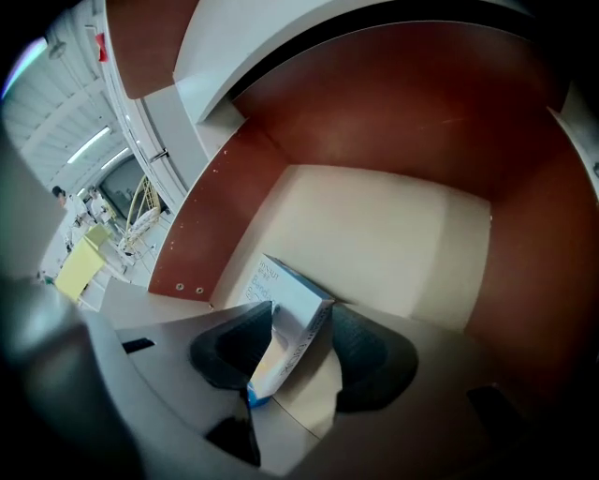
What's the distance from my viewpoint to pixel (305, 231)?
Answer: 6 inches
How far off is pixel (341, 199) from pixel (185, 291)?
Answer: 9 inches
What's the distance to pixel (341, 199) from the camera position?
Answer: 6 inches
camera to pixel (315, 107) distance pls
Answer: 4 inches
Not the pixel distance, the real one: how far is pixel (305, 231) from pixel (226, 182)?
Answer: 5 inches
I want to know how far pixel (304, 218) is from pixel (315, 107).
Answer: 4 inches
